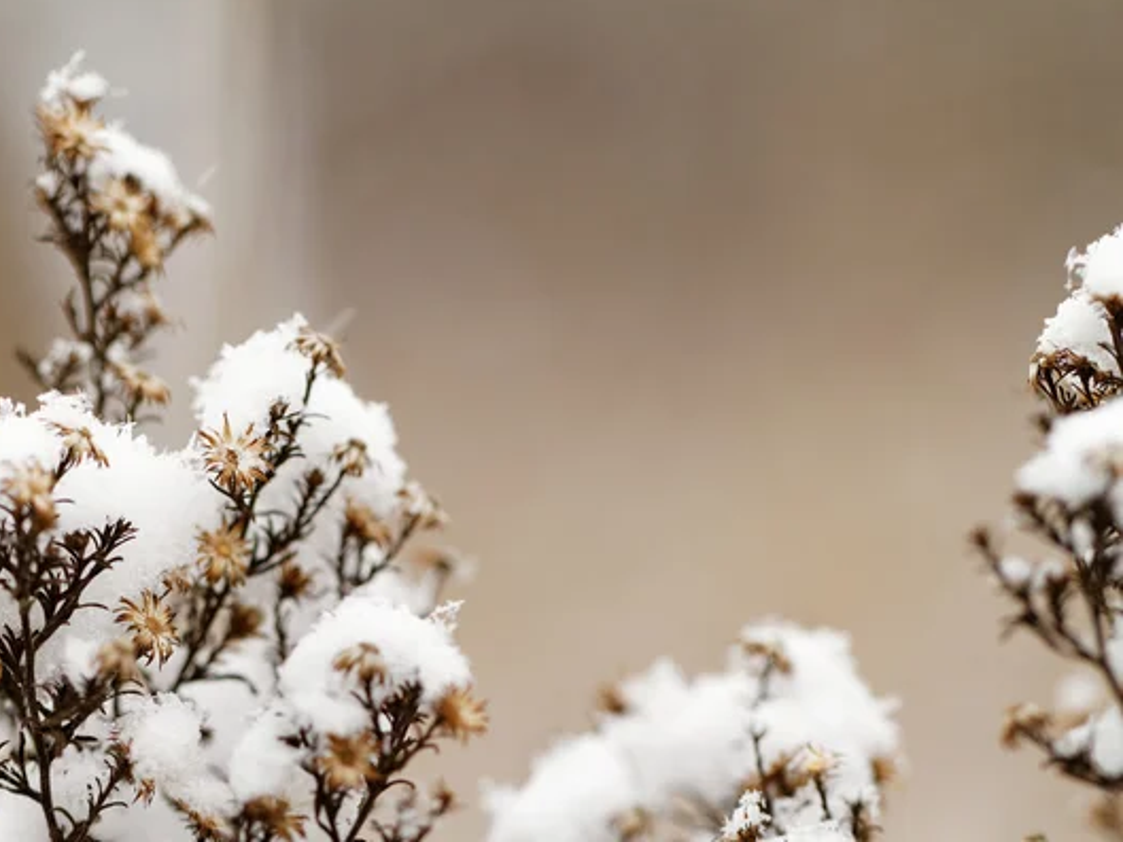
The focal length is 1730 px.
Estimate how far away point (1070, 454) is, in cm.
27.7
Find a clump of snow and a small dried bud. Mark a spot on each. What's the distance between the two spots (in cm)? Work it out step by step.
Clump of snow: pixel (393, 650), depth ~ 29.3 cm
Small dried bud: pixel (234, 457), depth ~ 30.3 cm
Offset across the image ~ 4.3 cm
Depth offset = 30.3 - 29.3 = 1.0 cm
Total distance = sqrt(offset across the image**2 + depth offset**2) = sqrt(4.3**2 + 1.0**2) = 4.4 cm
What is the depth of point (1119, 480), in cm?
27.1
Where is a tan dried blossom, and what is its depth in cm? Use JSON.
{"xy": [149, 626], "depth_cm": 29.1}
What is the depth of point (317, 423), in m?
0.339
